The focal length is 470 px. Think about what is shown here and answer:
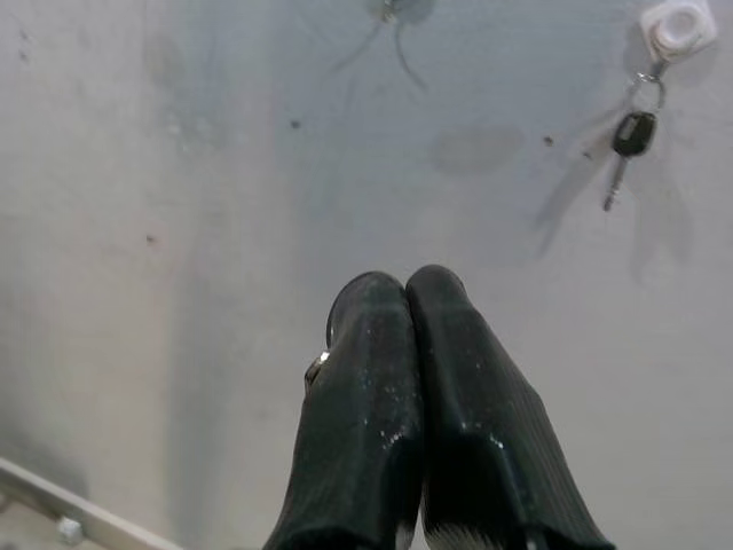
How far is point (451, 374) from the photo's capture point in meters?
0.06

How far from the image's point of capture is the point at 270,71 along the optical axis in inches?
18.76

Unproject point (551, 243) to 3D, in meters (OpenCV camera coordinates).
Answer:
(0.174, -0.025, 0.436)

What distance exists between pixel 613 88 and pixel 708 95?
6.7 centimetres

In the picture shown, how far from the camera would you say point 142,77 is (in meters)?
0.53

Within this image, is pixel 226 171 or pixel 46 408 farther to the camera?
pixel 46 408

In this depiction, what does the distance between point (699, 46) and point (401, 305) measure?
1.324 feet

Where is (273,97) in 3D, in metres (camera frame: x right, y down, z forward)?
(-0.098, -0.180, 0.485)

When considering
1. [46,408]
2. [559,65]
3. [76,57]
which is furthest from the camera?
[46,408]

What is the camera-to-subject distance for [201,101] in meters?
0.52

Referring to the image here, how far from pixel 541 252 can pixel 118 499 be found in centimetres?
85.7

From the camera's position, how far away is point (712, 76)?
1.160ft

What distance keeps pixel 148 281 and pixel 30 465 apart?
571 mm

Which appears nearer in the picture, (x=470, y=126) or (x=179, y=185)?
(x=470, y=126)

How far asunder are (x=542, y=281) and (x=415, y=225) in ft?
0.45

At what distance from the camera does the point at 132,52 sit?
0.53m

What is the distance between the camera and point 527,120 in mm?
410

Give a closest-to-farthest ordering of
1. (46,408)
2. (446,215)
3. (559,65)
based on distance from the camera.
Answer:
1. (559,65)
2. (446,215)
3. (46,408)

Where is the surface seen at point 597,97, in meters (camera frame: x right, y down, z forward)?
(0.192, -0.143, 0.385)

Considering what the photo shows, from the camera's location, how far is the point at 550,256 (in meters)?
0.44

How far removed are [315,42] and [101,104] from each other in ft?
0.97

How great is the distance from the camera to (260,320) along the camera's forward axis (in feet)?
1.92
